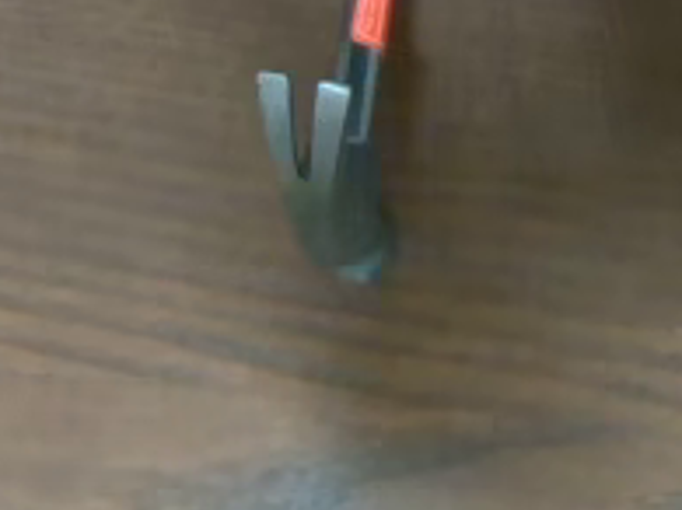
Could you estimate how far the point at [501, 281] is from the camera in mm? Just the number. 257
Where along the depth axis is the point at [396, 221], counting from the camera in mm? Just the number. 262
From this vantage point, how far off is the point at [599, 333] in mm? Just the number. 251
What's the distance from my viewpoint to the point at [267, 22] in mm? Just the number. 276
The point at [673, 117] is less than 200 mm from camera, true? Answer yes or no. No.
Say whether the point at [400, 61] is located less than 380 mm from the camera that shot this. Answer yes or no. Yes.
